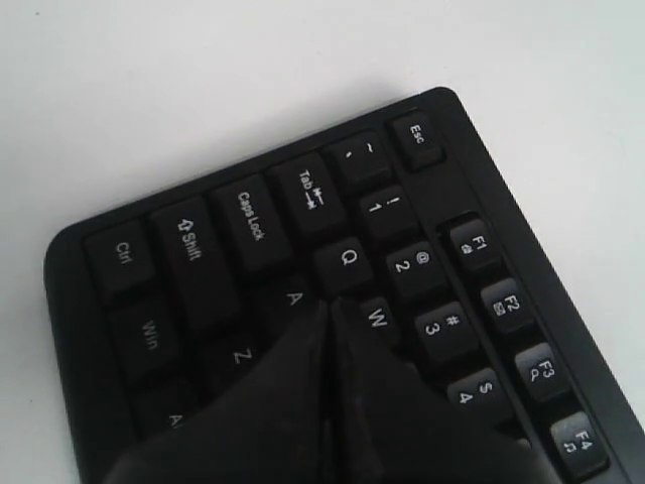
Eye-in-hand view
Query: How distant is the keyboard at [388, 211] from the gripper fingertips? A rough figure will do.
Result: 2 inches
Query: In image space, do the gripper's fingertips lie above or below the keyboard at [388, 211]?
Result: below
